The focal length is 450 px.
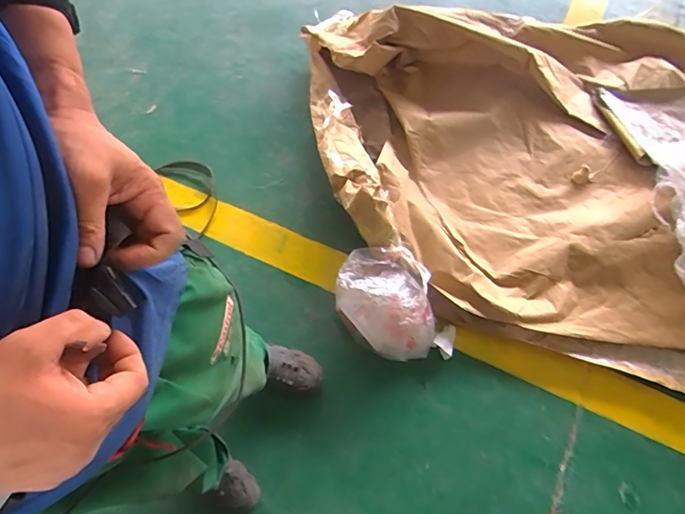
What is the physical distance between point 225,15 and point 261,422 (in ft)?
4.83

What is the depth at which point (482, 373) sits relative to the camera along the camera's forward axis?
1.20 meters

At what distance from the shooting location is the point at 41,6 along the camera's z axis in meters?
0.32

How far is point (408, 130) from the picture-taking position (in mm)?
1426

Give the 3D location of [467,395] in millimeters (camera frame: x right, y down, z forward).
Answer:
(331, 368, 1182)

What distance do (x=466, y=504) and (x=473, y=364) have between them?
1.119 feet

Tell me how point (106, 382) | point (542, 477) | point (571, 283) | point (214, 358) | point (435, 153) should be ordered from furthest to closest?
point (435, 153) → point (571, 283) → point (542, 477) → point (214, 358) → point (106, 382)

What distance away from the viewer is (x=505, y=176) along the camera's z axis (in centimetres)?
140.7

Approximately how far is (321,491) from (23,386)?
40.37 inches

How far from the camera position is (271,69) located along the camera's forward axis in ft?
5.33

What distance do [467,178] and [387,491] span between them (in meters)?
0.92

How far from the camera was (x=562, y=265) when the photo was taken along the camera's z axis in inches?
49.71

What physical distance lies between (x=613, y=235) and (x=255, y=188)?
1079mm

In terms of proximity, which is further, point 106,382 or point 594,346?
point 594,346

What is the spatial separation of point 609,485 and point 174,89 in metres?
1.81

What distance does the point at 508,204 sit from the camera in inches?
54.16

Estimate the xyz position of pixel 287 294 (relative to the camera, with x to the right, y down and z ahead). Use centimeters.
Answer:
(-16.1, 11.0, 130.2)

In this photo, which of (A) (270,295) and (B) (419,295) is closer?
(B) (419,295)

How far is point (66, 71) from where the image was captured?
324mm

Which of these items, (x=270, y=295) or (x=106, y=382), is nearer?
(x=106, y=382)

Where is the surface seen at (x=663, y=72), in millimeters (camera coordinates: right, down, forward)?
(1005, -576, 1395)

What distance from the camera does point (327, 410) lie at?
3.891 feet

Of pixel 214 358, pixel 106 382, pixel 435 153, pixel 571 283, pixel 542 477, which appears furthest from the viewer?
pixel 435 153
